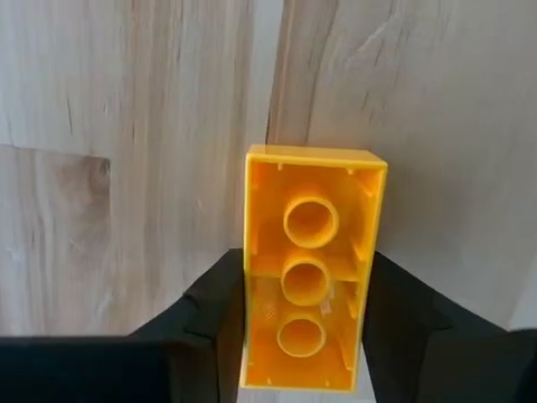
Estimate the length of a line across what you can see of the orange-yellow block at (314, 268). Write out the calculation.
True span ≈ 3.0 cm
Opposite edges: (244, 265), (370, 271)
Apparent span = √((370 − 244)² + (271 − 265)²) = 126 px
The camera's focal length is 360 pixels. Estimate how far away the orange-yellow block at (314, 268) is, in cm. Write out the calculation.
Depth = focal length × true span ÷ apparent span = 360 × 3.0 ÷ 126 = 8.6 cm
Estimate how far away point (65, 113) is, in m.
0.100
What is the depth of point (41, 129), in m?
0.101
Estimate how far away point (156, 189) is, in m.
0.106
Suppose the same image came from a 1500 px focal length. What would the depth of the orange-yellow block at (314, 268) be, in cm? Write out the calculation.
Depth = focal length × true span ÷ apparent span = 1500 × 3.0 ÷ 126 = 35.7 cm
